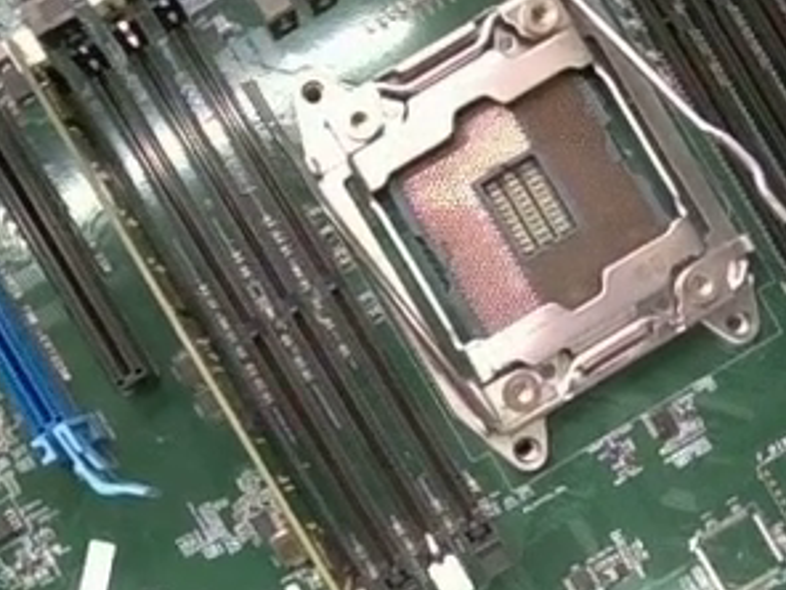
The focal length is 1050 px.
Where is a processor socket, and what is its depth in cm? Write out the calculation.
Position in the image: (521, 195)
Endpoints: (437, 43), (634, 362)
Apparent size = sqrt((634 - 437)**2 + (362 - 43)**2) = 375 px
Real size ~ 8.3 cm
Depth = focal length * real size / apparent size = 1050 * 8.3 / 375 = 23.2 cm
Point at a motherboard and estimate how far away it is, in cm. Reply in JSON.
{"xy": [261, 248], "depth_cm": 23.5}
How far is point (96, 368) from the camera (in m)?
0.239
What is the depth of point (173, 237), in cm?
23.7
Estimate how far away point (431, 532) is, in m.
0.233
